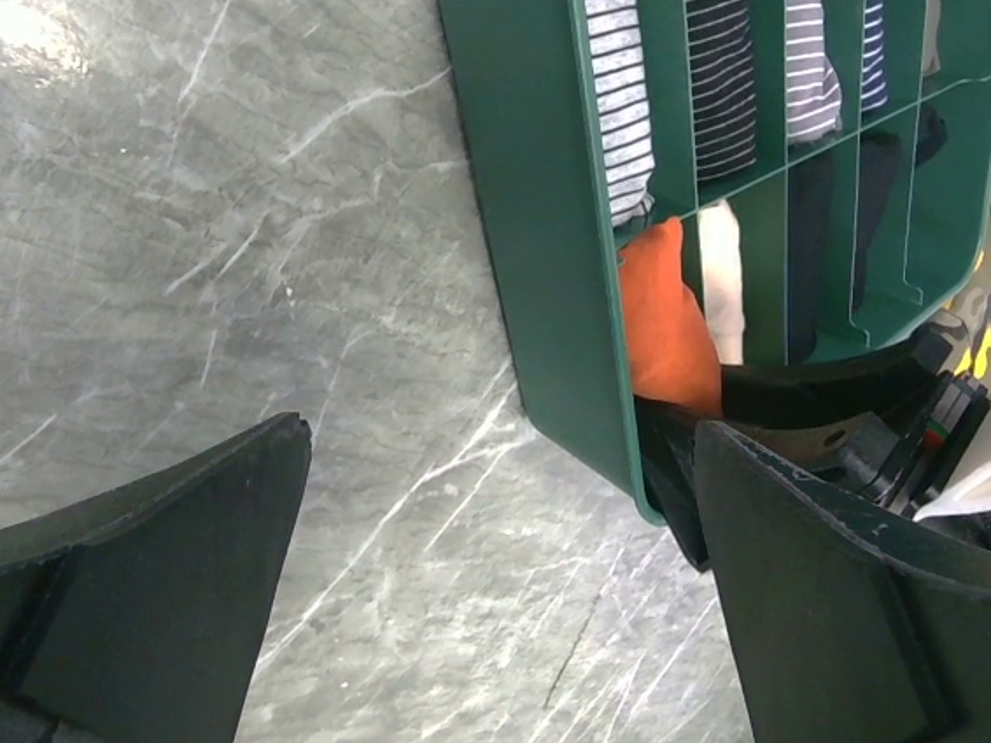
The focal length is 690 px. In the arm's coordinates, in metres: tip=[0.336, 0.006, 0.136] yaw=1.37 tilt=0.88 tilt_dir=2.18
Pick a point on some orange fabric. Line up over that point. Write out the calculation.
Orange fabric: at (674, 363)
Spot straight below the gripper: (284, 320)
Gap right in the picture ≈ 0.116 m
Gap up in the picture ≈ -0.017 m
Picture right, in the arm's axes = (cos(yaw), sin(yaw)) = (cos(1.37), sin(1.37)) = (0.199, 0.980)
Picture up, in the arm's axes = (-sin(yaw), cos(yaw)) = (-0.980, 0.199)
Move = gap right · picture right + gap up · picture up = 0.116 · (0.199, 0.980) + (-0.017) · (-0.980, 0.199) = (0.040, 0.110) m
New position = tip + move = (0.336, 0.006) + (0.040, 0.110) = (0.376, 0.116) m
Length of the move = √(0.040² + 0.110²) = 0.117 m
Lined up before the move (within 0.02 m)? 0.117 ≥ 0.02, so no
